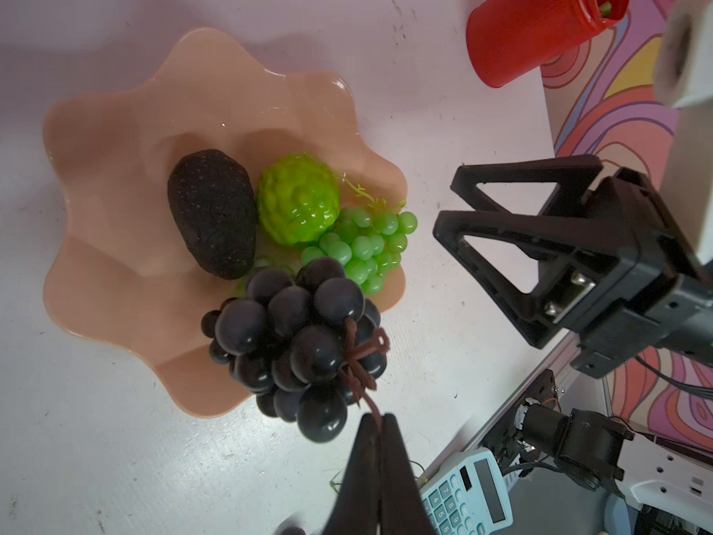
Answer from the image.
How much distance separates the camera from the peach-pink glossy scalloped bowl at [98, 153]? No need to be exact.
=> 7 inches.
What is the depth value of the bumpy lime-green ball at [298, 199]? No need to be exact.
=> 9 inches.
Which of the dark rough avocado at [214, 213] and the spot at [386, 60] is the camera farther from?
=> The spot at [386, 60].
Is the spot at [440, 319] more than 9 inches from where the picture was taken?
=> Yes.
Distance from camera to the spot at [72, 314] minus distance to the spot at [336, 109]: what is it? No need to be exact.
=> -3 inches.
